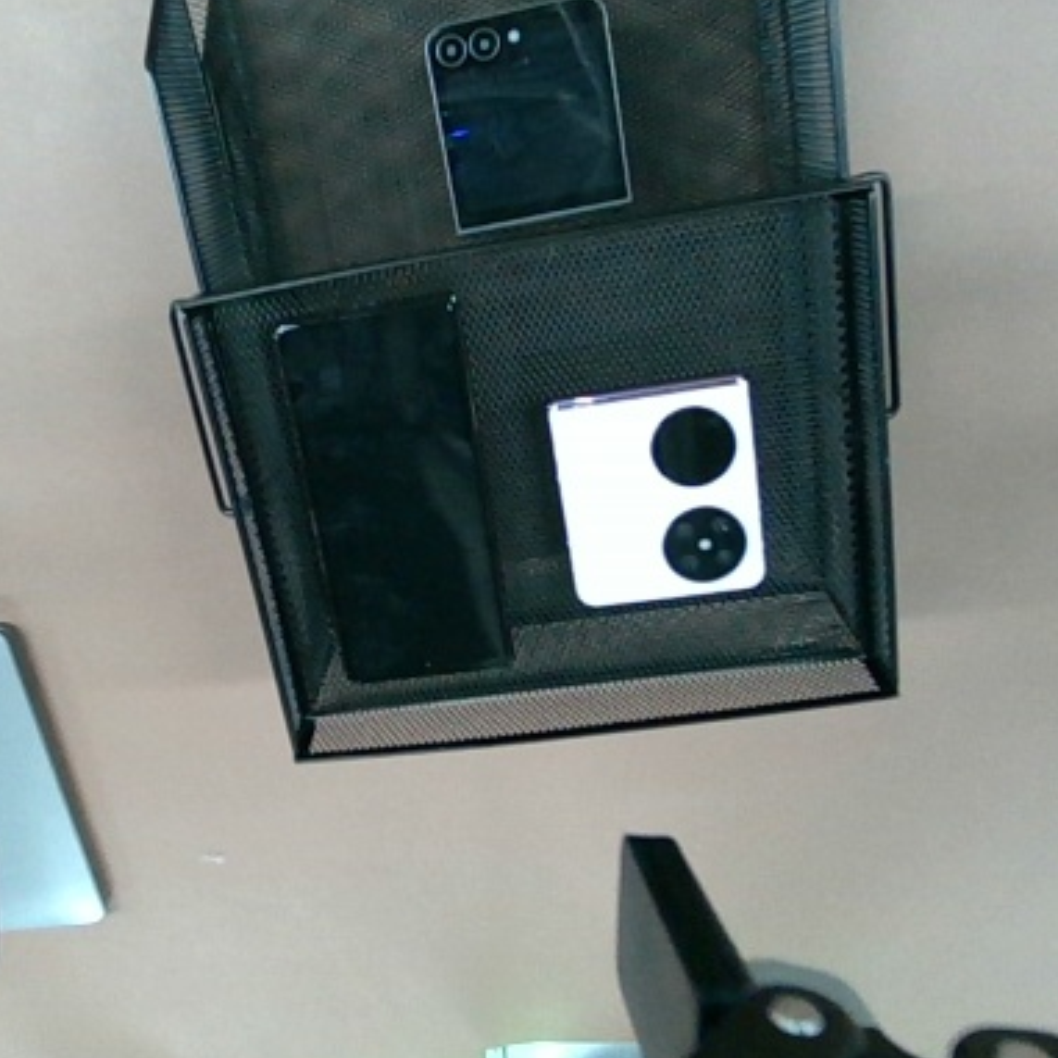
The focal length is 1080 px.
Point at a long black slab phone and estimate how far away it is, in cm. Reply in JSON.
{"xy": [390, 492], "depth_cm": 43.8}
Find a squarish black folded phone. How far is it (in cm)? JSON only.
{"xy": [529, 112], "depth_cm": 42.6}
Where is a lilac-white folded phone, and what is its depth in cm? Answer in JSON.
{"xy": [656, 492], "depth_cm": 41.1}
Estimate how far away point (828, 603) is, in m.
0.486
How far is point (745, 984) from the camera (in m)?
0.115
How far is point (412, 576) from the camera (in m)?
0.451
